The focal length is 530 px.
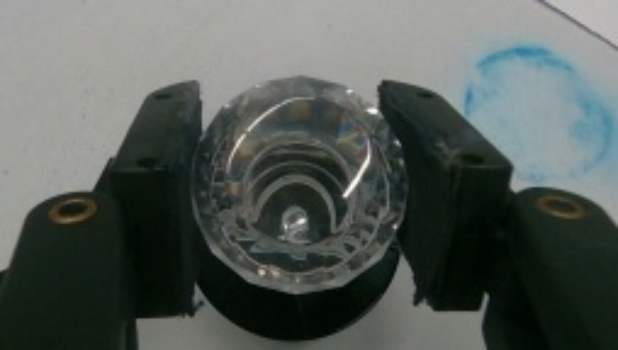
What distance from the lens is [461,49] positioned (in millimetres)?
186

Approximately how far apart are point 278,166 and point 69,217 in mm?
39

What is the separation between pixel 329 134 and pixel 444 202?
0.083 ft

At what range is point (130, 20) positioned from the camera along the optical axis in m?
0.19

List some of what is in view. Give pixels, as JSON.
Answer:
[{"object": "clear-topped stamp", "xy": [300, 183]}]

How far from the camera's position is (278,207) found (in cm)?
9.8

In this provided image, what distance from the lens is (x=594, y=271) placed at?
0.07 metres

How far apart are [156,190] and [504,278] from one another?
0.179 feet

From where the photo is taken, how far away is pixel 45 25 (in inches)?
7.55

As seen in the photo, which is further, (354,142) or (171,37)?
(171,37)

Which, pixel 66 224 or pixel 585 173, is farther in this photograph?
pixel 585 173

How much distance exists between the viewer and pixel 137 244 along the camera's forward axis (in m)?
0.08

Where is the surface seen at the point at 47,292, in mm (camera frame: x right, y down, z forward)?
(-31, 14, 61)

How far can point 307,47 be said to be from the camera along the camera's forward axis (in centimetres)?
18.7

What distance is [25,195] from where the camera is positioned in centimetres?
16.6

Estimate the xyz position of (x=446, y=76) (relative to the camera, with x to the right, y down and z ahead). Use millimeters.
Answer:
(46, -33, 182)

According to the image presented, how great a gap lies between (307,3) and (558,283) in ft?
0.50

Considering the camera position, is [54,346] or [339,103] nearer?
[54,346]
